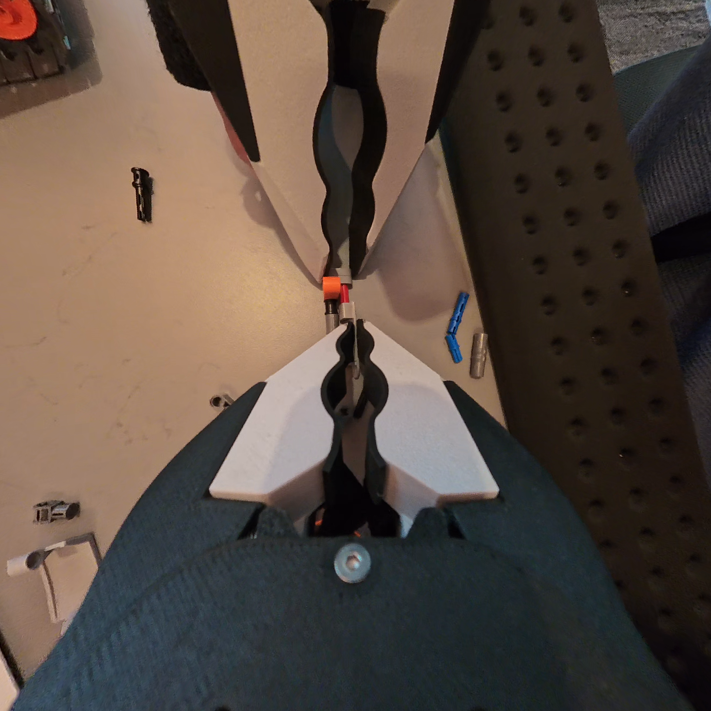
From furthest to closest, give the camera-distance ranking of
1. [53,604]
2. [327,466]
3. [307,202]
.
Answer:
[53,604], [307,202], [327,466]

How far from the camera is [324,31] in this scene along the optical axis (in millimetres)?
81

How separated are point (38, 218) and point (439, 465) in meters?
0.212

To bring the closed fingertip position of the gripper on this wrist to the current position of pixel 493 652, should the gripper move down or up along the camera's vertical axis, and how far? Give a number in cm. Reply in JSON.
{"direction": "down", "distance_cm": 5.6}

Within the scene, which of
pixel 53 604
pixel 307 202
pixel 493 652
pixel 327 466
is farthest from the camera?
pixel 53 604

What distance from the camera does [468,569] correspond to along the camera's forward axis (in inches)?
1.90

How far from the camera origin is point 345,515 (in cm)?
15.8

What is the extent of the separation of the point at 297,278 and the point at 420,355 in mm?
79

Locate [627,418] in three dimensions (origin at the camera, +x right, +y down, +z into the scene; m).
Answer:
(0.144, 0.033, 0.157)

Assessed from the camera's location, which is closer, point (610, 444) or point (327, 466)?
point (327, 466)

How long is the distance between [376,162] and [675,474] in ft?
0.717

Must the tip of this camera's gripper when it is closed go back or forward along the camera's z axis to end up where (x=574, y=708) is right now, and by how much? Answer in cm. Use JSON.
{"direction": "back", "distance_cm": 11.5}

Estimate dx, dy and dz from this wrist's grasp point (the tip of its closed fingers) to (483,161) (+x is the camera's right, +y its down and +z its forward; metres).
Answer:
(0.066, -0.085, 0.003)

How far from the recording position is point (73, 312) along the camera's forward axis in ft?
0.481

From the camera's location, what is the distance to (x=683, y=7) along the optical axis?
1.080 metres

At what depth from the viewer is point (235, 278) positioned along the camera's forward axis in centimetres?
15.6

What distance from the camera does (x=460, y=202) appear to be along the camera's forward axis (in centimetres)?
16.7

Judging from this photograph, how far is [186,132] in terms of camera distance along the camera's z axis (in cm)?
15.5

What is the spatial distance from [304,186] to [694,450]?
23.8 cm

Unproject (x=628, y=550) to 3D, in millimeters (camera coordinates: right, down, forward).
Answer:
(142, 101, 155)

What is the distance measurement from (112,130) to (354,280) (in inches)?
5.63

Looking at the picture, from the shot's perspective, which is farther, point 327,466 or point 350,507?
point 350,507

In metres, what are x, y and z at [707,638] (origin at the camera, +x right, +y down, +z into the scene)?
(0.188, 0.151, 0.160)

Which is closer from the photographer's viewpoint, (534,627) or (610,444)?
(534,627)

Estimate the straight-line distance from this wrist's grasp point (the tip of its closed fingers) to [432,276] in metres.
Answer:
0.055

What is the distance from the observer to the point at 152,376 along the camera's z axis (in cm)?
15.0

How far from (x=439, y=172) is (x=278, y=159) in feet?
0.363
